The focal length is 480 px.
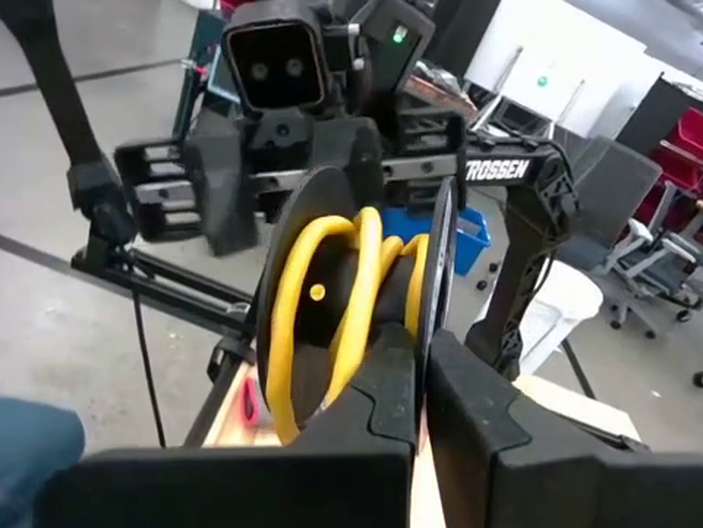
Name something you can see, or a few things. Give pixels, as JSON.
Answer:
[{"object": "yellow cord", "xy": [286, 316]}]

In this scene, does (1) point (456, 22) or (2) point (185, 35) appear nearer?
(1) point (456, 22)

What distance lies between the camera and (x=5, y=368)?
1.374 meters

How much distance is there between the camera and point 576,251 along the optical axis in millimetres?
2704

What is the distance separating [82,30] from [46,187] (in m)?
2.644

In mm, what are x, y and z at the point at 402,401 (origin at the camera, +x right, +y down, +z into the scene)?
(8, 20, 70)

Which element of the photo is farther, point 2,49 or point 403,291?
point 2,49

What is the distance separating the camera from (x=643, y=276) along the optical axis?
334.8 cm

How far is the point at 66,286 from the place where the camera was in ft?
5.629

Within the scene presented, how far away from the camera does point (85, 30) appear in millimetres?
4077

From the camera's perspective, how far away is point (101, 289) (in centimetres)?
176.3

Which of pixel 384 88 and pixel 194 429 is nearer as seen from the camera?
pixel 384 88

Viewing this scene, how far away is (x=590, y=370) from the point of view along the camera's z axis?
272.6 centimetres

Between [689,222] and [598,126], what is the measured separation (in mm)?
1376

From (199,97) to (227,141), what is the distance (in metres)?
2.527

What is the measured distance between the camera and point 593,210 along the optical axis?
286.4 centimetres

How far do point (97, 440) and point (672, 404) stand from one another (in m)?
3.044

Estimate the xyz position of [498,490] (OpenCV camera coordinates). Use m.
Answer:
(0.019, 0.029, 0.059)
